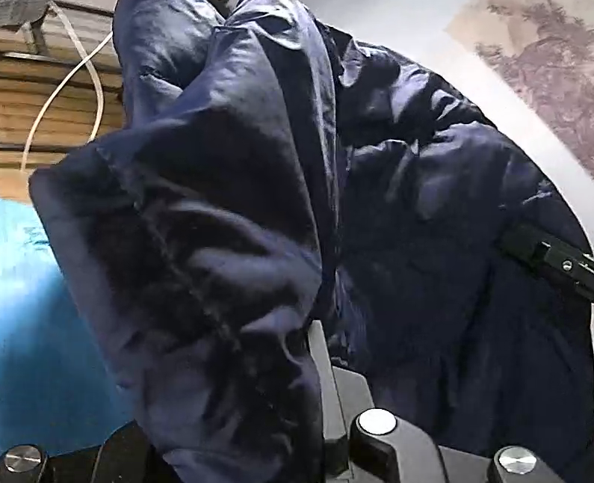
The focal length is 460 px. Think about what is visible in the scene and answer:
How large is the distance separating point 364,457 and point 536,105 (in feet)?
2.96

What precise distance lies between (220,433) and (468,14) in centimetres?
102.0

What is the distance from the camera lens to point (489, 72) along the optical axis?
2.786 ft

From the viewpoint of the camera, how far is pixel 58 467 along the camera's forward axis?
0.07 meters

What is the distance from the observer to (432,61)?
36.75 inches

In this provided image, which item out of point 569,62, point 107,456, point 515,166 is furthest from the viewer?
point 569,62

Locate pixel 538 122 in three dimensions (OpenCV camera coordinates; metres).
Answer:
(0.478, -0.228, 0.796)

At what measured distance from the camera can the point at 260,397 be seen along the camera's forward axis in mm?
79

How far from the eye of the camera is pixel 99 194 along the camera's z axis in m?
0.08

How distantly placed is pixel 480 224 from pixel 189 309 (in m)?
0.17

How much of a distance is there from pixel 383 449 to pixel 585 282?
0.580 ft

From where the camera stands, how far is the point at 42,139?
809 mm

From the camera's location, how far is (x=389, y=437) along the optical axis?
3.15 inches

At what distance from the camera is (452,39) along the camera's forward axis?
0.89 metres

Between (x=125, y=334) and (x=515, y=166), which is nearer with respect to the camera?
(x=125, y=334)

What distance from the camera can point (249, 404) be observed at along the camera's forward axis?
7.8cm

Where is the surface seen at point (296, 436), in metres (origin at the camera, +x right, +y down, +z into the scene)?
(0.000, 0.035, 0.079)

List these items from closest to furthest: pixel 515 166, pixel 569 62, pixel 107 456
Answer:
pixel 107 456 → pixel 515 166 → pixel 569 62

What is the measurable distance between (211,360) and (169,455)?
0.064 feet

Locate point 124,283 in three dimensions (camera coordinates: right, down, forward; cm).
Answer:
(-3.1, 0.8, 7.8)

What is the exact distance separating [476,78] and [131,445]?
0.97 m

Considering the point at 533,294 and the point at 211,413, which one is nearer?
the point at 211,413
